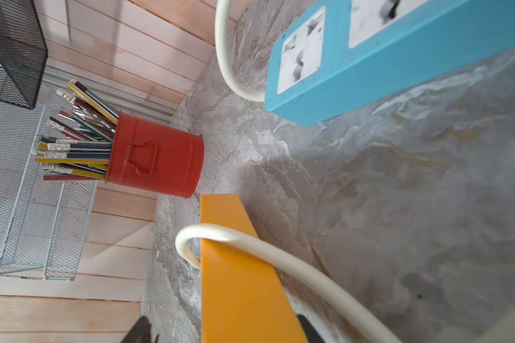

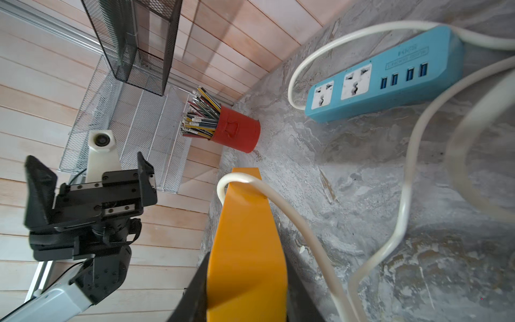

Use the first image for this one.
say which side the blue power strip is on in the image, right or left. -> Right.
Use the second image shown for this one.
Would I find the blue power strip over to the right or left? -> Right.
